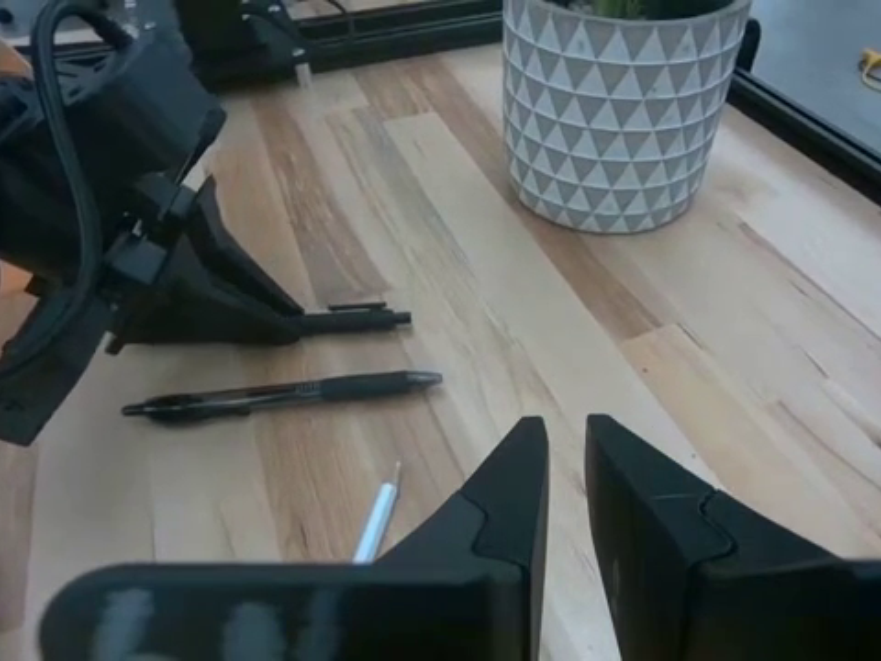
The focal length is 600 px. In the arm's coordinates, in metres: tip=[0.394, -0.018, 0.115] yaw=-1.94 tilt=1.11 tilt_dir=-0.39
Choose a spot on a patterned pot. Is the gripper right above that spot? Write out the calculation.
Patterned pot: at (613, 83)
Going straight down, the gripper lands at: (523, 650)
Gap right in the image ≈ 0.042 m
Gap up in the image ≈ 0.232 m
Image right, in the arm's axes = (cos(yaw), sin(yaw)) = (cos(-1.94), sin(-1.94)) = (-0.361, -0.933)
Image up, in the arm's axes = (-sin(yaw), cos(yaw)) = (0.933, -0.361)
Move = gap right × image right + gap up × image up = 0.042 × (-0.361, -0.933) + 0.232 × (0.933, -0.361) = (0.201, -0.123) m
New position = tip + move = (0.394, -0.018) + (0.201, -0.123) = (0.595, -0.141) m
Distance to move = √(0.201² + (-0.123)²) = 0.236 m
Lined up (within 0.02 m)? 0.236 ≥ 0.02, so no
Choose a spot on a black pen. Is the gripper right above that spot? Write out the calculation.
Black pen: at (189, 406)
Going straight down, the gripper lands at: (523, 650)
Gap right in the image ≈ -0.149 m
Gap up in the image ≈ 0.097 m
Image right, in the arm's axes = (cos(yaw), sin(yaw)) = (cos(-1.94), sin(-1.94)) = (-0.361, -0.933)
Image up, in the arm's axes = (-sin(yaw), cos(yaw)) = (0.933, -0.361)
Move = gap right × image right + gap up × image up = -0.149 × (-0.361, -0.933) + 0.097 × (0.933, -0.361) = (0.144, 0.104) m
New position = tip + move = (0.394, -0.018) + (0.144, 0.104) = (0.538, 0.086) m
Distance to move = √(0.144² + 0.104²) = 0.178 m
Lined up (within 0.02 m)? 0.178 ≥ 0.02, so no
